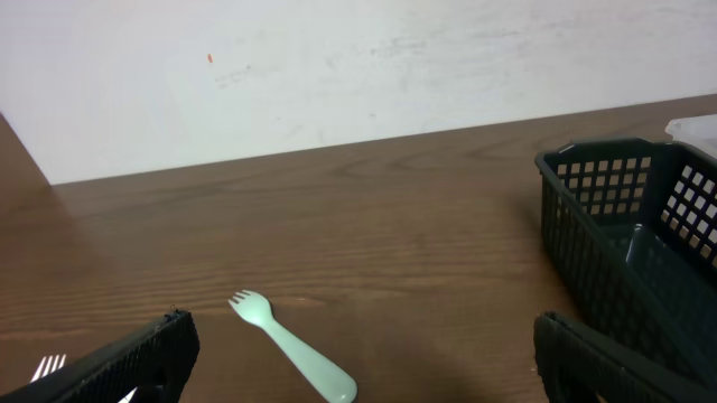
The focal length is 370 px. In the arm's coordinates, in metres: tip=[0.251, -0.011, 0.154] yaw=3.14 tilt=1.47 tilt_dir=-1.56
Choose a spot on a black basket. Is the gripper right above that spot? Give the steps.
Black basket: at (629, 224)
Going straight down, the gripper lands: below the image
Gap right in the image ≈ 0.246 m
Gap up in the image ≈ 0.224 m
Image right, in the arm's axes = (cos(yaw), sin(yaw)) = (cos(3.14), sin(3.14)) = (-1.000, 0.002)
Image up, in the arm's axes = (-sin(yaw), cos(yaw)) = (-0.002, -1.000)
Move = gap right × image right + gap up × image up = 0.246 × (-1.000, 0.002) + 0.224 × (-0.002, -1.000) = (-0.246, -0.224) m
Goal = tip + move = (0.251, -0.011) + (-0.246, -0.224) = (0.005, -0.235) m
Length of the move = √((-0.246)² + (-0.224)²) = 0.333 m
Lined up (within 0.02 m)? 0.333 ≥ 0.02, so no
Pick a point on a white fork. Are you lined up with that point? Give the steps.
White fork: at (325, 375)
Going straight down, the gripper lands: below the image
Gap right in the image ≈ -0.044 m
Gap up in the image ≈ 0.094 m
Image right, in the arm's axes = (cos(yaw), sin(yaw)) = (cos(3.14), sin(3.14)) = (-1.000, 0.002)
Image up, in the arm's axes = (-sin(yaw), cos(yaw)) = (-0.002, -1.000)
Move = gap right × image right + gap up × image up = -0.044 × (-1.000, 0.002) + 0.094 × (-0.002, -1.000) = (0.044, -0.094) m
Goal = tip + move = (0.251, -0.011) + (0.044, -0.094) = (0.295, -0.105) m
Length of the move = √(0.044² + (-0.094)²) = 0.104 m
Lined up (within 0.02 m)? 0.104 ≥ 0.02, so no
